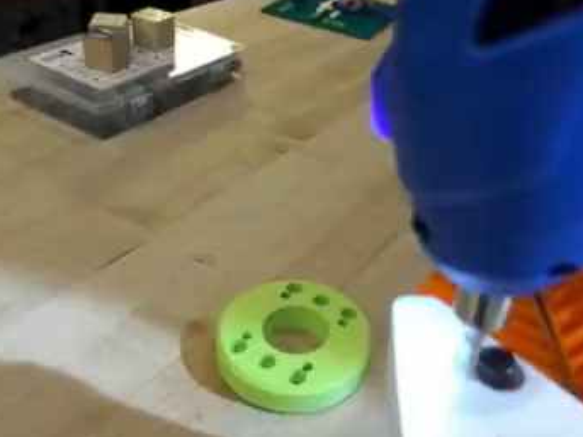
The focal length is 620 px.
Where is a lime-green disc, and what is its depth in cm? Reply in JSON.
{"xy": [293, 381], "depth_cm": 33.0}
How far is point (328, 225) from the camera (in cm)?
46.9
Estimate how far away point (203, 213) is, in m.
0.462
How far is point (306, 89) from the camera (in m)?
0.662
